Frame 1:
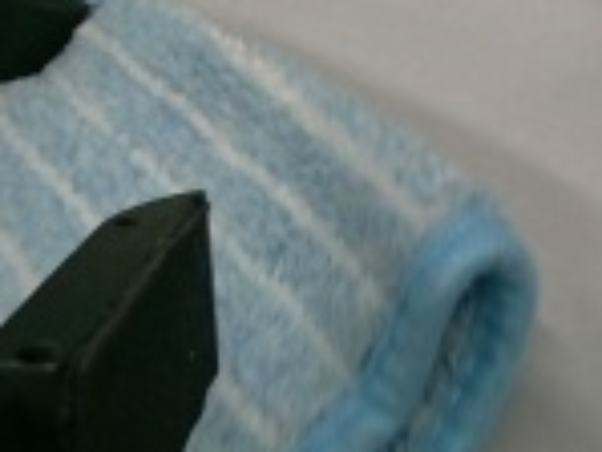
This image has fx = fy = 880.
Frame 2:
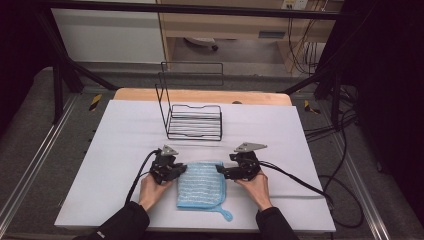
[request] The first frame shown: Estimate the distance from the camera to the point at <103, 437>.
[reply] 2.8 inches
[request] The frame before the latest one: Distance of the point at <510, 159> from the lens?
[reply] 6.4 inches
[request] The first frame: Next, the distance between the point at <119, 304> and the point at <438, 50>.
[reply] 4.9 inches
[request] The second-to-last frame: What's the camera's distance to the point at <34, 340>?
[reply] 2.8 inches
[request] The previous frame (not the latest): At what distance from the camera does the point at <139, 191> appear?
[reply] 6.4 inches
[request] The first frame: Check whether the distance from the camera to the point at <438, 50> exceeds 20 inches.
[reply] no
